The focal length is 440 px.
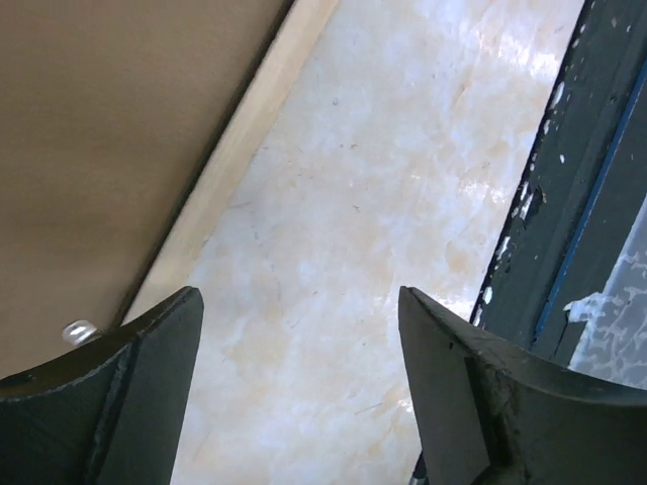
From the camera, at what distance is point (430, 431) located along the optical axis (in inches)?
4.66

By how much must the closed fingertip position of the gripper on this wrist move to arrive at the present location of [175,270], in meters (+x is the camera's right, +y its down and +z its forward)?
(-0.054, -0.008, 0.030)

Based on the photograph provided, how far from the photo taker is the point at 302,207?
0.678 ft

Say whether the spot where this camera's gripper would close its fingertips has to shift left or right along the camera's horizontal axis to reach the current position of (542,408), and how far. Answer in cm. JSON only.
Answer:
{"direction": "right", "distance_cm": 4.0}

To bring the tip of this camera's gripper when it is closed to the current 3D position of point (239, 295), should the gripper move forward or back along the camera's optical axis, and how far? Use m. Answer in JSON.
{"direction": "forward", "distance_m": 0.057}

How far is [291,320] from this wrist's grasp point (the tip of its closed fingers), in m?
0.080

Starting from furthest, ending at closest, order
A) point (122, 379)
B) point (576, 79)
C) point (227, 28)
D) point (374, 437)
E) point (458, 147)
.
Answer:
point (374, 437) > point (576, 79) > point (458, 147) > point (227, 28) > point (122, 379)

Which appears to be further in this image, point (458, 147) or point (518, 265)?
point (518, 265)

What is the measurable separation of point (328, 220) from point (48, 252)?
12.1 centimetres

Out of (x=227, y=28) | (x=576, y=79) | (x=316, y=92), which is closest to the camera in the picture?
(x=227, y=28)

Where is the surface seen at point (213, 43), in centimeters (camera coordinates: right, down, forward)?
(-4.1, -7.4, 16.0)

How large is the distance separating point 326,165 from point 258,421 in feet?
0.469

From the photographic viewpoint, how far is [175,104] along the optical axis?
159mm

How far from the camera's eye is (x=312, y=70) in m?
0.187

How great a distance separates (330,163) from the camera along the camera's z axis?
20.5 centimetres

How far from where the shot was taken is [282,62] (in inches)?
6.84

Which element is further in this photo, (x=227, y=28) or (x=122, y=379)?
(x=227, y=28)

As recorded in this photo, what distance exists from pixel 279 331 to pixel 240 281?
38 mm

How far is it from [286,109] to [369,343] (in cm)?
14.0

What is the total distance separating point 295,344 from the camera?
0.231 meters

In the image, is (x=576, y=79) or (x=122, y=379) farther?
(x=576, y=79)

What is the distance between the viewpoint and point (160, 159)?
163mm

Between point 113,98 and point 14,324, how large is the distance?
93mm

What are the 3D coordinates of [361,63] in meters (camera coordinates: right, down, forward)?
(0.017, -0.080, 0.196)

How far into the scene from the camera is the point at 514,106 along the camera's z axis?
24.5 centimetres

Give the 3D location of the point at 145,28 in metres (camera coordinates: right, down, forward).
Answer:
(-0.062, -0.075, 0.148)

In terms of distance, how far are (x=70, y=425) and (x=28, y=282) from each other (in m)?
0.117
